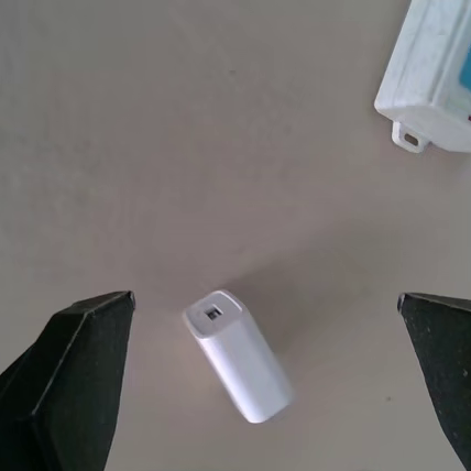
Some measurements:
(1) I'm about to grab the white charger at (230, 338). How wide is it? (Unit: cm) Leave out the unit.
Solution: 2.4
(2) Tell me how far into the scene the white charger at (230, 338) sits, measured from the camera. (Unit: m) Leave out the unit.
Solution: 0.171
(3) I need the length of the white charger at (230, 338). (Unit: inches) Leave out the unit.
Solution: 2.3
